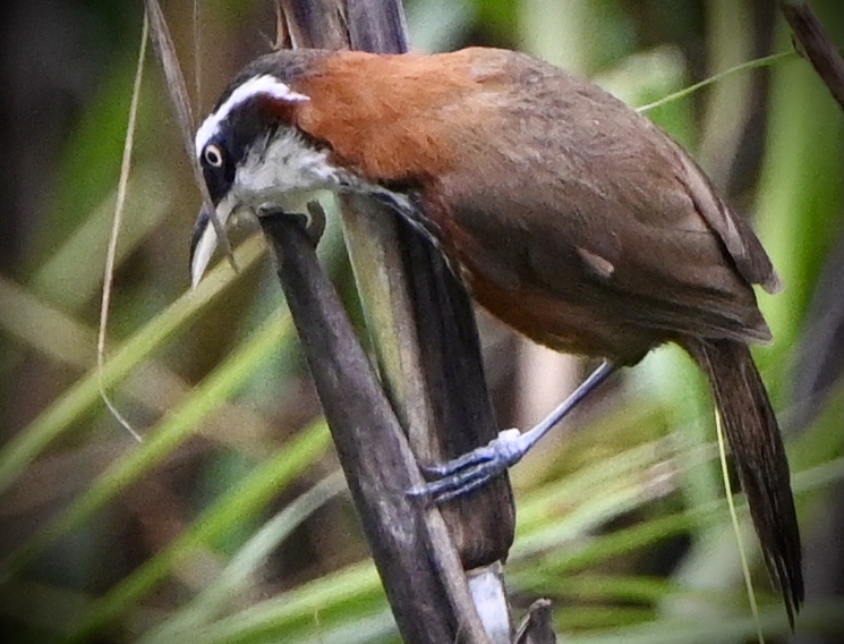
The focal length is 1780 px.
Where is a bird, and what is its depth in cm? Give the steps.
Position in the image: (522, 225)
Opposite edges: (255, 61), (785, 451)
Span in the image = √((785 − 255)² + (451 − 61)²) = 658 px
Actual span ≈ 13.2 cm
Depth = focal length × actual span ÷ span in the image = 1780 × 13.2 ÷ 658 = 35.7 cm
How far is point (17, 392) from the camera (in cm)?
36.1
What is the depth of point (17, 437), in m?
0.362
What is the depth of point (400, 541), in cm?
36.2
